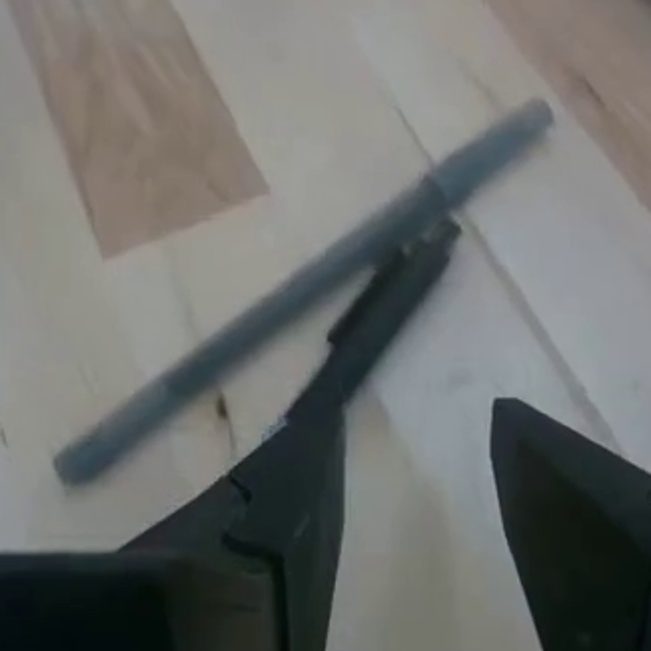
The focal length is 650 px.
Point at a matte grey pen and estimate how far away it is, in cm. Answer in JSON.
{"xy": [298, 290], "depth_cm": 15.7}
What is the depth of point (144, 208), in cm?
17.0
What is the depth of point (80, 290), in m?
0.160
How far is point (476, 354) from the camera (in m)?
0.154
